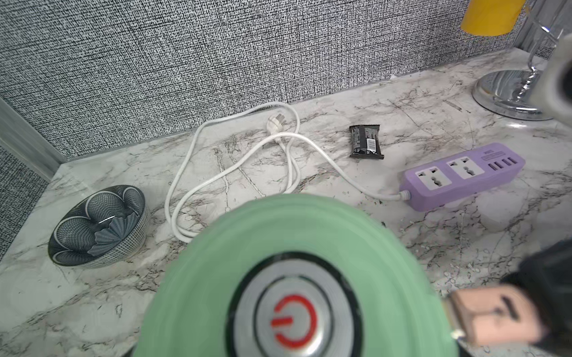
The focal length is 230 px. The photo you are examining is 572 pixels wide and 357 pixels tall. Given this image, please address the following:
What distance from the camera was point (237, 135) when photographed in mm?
463

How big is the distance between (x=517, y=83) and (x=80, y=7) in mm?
766

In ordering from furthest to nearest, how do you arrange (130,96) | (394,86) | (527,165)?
(394,86) > (130,96) > (527,165)

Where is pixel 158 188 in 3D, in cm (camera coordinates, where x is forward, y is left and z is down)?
(39.5, 22.0, 1.7)

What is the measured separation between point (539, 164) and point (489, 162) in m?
0.100

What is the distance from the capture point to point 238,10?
0.427 metres

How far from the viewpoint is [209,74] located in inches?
18.99

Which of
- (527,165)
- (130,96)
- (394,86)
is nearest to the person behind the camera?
(527,165)

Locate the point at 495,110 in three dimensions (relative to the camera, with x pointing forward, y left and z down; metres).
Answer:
(0.406, -0.382, -0.116)

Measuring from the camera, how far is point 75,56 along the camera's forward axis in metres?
0.417

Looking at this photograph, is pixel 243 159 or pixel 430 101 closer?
pixel 243 159

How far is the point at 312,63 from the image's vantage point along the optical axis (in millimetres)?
510

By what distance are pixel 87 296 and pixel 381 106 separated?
1.826 feet

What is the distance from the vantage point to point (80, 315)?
0.270 meters

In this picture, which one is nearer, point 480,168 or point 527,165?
point 480,168

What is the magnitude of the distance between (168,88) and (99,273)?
0.343m

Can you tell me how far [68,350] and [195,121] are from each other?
41.2 cm

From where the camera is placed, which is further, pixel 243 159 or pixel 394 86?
pixel 394 86

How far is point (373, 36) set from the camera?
0.504m

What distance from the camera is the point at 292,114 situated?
0.486 meters

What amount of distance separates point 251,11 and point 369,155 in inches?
13.03

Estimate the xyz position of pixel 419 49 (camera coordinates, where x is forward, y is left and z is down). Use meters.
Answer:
(0.541, -0.318, -0.286)

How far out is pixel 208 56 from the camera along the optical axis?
462mm
